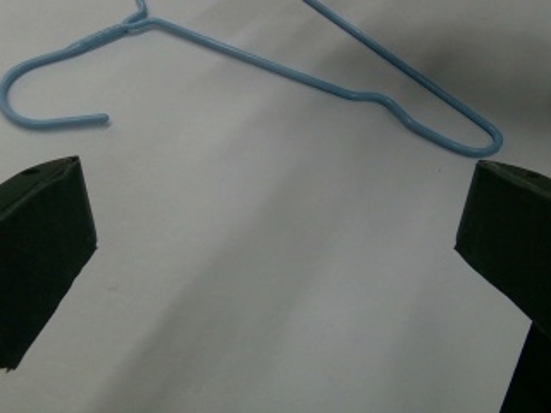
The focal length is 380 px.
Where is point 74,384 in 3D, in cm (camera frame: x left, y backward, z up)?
(7.1, -12.7, -6.3)

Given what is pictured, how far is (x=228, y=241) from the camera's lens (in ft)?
0.54

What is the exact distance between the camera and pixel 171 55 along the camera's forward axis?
8.36 inches

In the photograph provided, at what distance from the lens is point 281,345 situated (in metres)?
0.15

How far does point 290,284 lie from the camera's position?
0.16 metres

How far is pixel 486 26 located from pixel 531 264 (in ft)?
0.89

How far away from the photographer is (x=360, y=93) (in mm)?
220

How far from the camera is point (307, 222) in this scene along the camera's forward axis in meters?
0.17

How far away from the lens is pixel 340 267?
0.17 metres

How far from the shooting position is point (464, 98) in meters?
0.24

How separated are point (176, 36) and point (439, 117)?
0.538 ft

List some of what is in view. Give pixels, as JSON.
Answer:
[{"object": "hanger", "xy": [260, 61]}]

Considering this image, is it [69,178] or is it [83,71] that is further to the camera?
[83,71]

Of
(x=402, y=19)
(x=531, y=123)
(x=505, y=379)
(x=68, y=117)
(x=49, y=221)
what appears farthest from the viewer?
(x=402, y=19)

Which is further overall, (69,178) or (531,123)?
(531,123)

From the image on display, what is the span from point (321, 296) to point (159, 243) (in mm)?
73

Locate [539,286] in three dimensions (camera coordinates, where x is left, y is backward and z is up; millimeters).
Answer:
(-51, -74, -15)

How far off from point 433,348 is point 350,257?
0.05 metres
